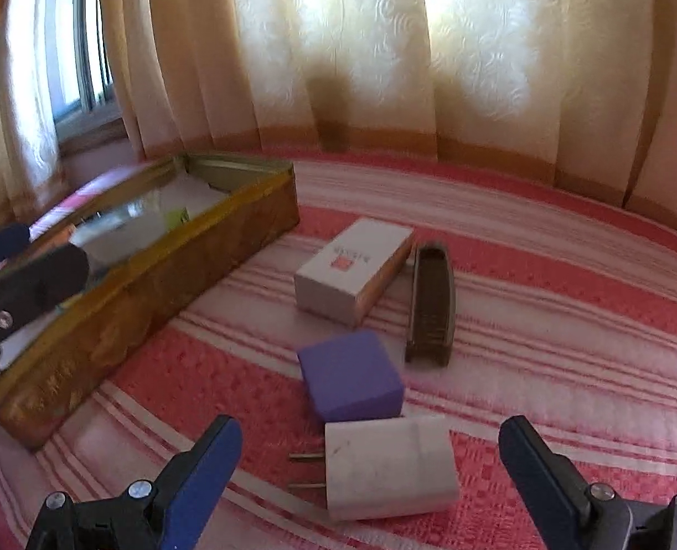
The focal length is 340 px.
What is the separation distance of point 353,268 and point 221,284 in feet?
0.32

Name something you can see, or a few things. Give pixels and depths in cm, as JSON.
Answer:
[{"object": "white carton", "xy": [352, 272], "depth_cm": 18.6}, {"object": "brown comb", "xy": [429, 311], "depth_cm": 17.4}, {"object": "white plug adapter", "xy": [391, 468], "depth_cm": 10.3}, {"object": "purple cube", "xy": [349, 377], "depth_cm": 13.7}]

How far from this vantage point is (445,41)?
31.6 centimetres

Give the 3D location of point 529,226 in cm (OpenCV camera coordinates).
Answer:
(17.3, -4.9, 27.5)

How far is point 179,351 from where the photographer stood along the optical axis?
0.592 feet

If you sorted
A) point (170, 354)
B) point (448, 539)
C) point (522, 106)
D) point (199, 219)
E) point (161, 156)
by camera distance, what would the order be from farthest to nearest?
point (161, 156), point (522, 106), point (199, 219), point (170, 354), point (448, 539)

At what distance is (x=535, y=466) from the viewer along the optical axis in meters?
0.07

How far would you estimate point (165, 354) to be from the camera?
0.18m

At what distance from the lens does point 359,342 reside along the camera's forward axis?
153 mm

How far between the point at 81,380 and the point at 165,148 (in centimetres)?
52.6

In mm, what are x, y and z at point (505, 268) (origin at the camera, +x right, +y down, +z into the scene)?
(120, -7, 225)

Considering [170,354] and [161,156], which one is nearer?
[170,354]

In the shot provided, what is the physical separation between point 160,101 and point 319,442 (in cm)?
59.5

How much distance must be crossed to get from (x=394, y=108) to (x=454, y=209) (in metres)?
0.17

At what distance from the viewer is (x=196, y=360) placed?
0.17 metres

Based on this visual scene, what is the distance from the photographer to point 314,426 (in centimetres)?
14.0

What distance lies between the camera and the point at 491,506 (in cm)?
10.1

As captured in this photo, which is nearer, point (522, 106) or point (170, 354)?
point (170, 354)
